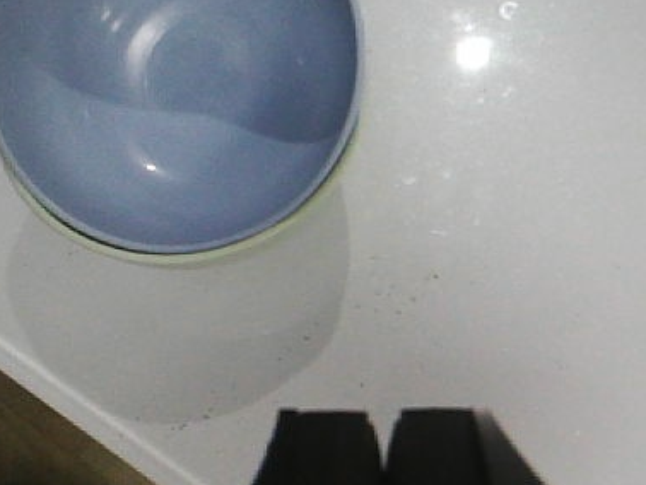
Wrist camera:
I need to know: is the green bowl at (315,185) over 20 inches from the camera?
Nope.
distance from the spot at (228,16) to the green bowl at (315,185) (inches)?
4.0 inches.
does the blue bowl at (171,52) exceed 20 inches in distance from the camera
Nope.
